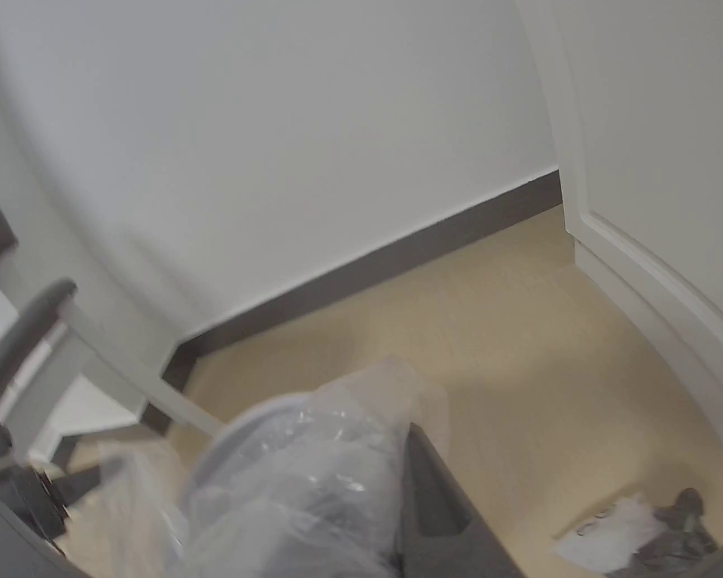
camera to the point at [243, 281] longer than camera to the point at [295, 176]? Answer: yes
depth from camera for the point at [325, 325]
Roughly is fine. Answer in a sentence. Answer: The depth is 709 mm.
Compute the depth of the point at [518, 410] in camera coordinates. Roughly is fine. Answer in a sentence. Answer: It's about 347 mm away.
The point at [577, 248] is it farther from camera than the point at [305, 201]? Answer: no
The point at [367, 81] is how far from the camera? Roughly is fine. Answer in a sentence. Answer: I'd say 454 mm.
